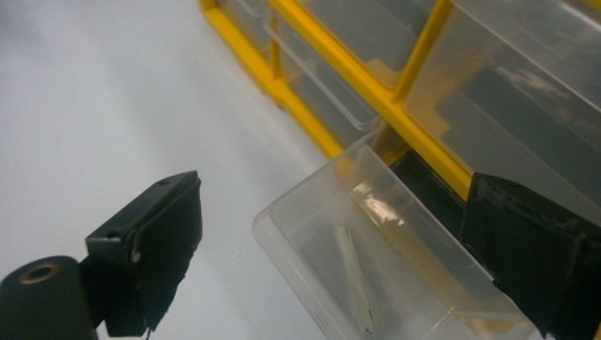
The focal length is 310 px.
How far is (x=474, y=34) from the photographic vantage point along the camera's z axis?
113 millimetres

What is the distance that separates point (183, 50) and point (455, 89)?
30.0 cm

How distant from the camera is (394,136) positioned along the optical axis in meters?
0.204

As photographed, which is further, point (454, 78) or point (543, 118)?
point (454, 78)

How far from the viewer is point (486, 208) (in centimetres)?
7.8

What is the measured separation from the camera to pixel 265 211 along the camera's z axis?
0.156m

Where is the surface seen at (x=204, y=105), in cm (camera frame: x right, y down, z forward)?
(-9.5, -6.4, 30.7)

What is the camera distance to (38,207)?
26.0cm

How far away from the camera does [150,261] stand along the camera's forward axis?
0.066 metres

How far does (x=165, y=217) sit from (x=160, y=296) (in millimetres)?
19

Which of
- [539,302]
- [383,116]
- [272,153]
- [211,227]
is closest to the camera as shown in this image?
[539,302]

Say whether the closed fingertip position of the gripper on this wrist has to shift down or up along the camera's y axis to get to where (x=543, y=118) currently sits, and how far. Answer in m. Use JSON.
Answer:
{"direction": "up", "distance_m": 0.025}

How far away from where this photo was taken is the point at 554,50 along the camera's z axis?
0.287ft

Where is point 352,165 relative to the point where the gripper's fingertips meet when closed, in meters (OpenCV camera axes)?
(0.022, -0.009, 0.072)

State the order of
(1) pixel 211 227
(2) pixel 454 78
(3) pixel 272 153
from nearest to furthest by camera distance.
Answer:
(2) pixel 454 78, (1) pixel 211 227, (3) pixel 272 153

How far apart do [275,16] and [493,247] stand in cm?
20.2

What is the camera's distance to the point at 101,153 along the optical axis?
0.282 meters

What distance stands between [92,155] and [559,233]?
329mm

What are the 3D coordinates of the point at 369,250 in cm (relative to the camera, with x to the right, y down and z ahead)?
(5.6, 6.6, 25.1)

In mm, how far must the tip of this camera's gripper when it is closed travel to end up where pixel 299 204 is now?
51

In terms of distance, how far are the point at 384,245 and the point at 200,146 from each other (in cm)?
18.6

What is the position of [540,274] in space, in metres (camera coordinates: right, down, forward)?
(0.051, 0.022, 0.064)

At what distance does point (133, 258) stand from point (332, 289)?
7.86 inches

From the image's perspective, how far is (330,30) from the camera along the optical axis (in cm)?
18.3

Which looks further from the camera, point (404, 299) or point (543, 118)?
point (404, 299)

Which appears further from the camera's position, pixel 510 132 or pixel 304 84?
pixel 304 84

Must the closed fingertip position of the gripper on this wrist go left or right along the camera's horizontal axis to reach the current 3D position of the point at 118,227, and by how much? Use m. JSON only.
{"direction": "left", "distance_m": 0.046}
